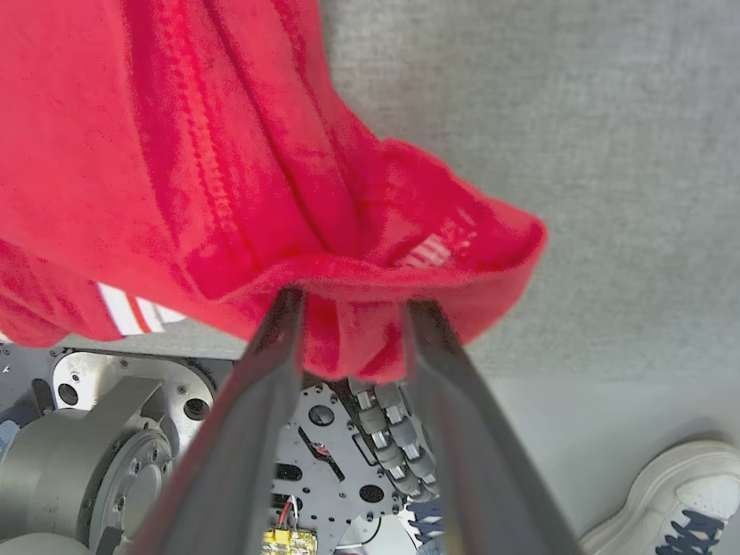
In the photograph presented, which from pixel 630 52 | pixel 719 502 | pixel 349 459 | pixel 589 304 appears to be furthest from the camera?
pixel 719 502

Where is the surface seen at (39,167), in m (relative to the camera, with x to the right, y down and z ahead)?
(-0.094, -0.031, 0.116)

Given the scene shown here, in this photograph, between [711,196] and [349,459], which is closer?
[711,196]

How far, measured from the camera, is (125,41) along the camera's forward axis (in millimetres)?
99

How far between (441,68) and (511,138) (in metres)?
0.026

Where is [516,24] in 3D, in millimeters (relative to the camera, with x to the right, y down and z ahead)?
(35, -61, 103)

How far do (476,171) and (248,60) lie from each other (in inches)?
2.56

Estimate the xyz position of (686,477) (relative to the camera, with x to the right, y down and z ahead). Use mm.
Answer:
(390, 247, 546)

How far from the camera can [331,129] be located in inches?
4.49

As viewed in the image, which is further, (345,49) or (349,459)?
(349,459)

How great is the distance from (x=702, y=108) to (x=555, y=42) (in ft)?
0.133

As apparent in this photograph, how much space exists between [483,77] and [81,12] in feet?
0.332

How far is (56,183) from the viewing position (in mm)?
116

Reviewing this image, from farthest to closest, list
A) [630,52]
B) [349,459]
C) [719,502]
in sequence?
[719,502], [349,459], [630,52]

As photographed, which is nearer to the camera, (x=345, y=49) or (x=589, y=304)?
(x=345, y=49)

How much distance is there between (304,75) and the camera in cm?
10.7

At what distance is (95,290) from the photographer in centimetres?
14.8

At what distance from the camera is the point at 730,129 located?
0.358ft

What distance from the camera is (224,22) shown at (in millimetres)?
99

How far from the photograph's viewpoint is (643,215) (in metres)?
0.119

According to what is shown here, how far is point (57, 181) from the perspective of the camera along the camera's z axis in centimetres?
11.6

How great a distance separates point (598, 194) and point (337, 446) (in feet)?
1.147

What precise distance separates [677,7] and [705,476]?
2.073 feet
